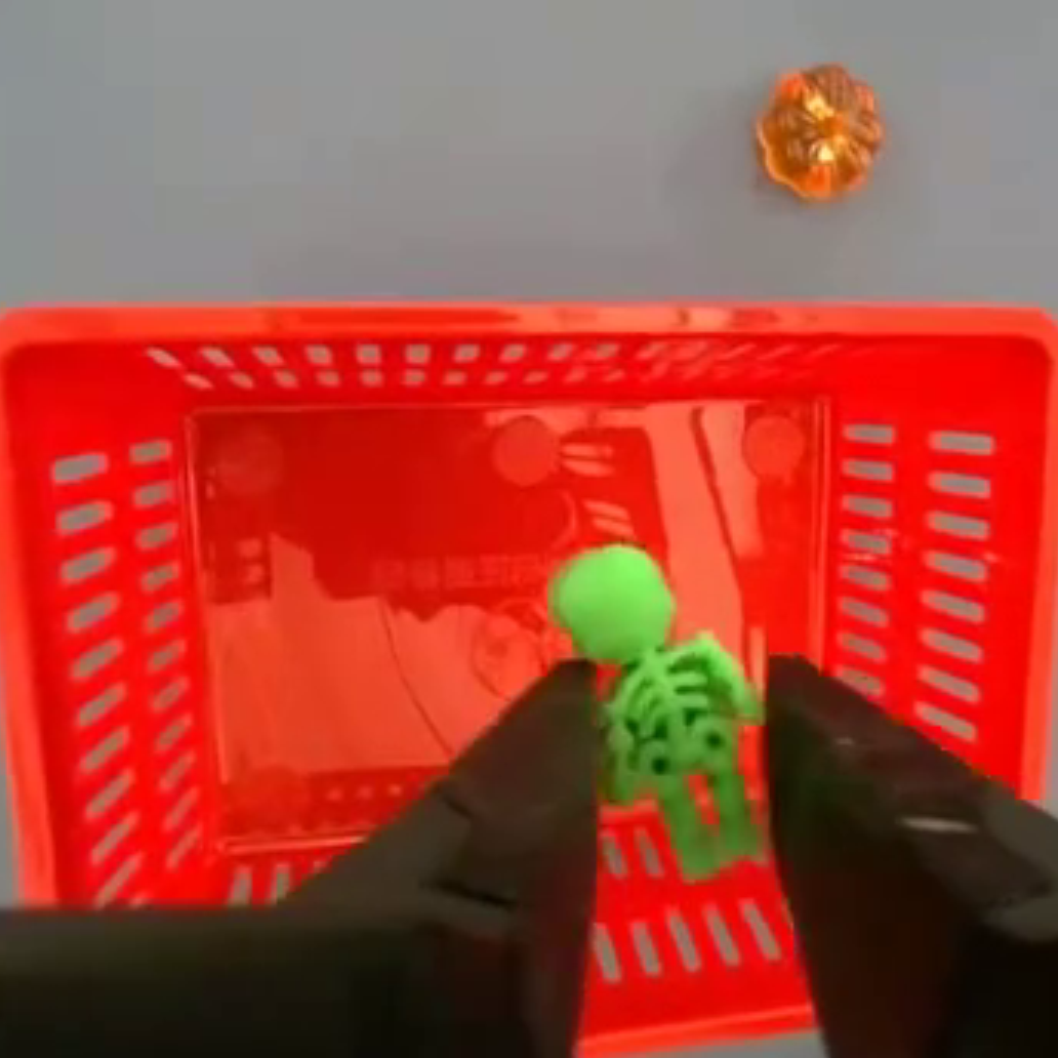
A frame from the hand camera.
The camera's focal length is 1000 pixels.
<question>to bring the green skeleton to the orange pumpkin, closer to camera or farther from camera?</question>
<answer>Farther.</answer>
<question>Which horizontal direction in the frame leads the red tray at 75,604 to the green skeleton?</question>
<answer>Right.</answer>
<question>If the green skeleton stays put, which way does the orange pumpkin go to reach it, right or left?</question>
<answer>Left.</answer>
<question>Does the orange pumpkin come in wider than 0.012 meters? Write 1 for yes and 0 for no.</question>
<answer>1</answer>
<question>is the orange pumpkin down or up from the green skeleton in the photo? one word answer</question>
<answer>Up.</answer>
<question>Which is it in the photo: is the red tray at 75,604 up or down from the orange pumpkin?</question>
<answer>Down.</answer>
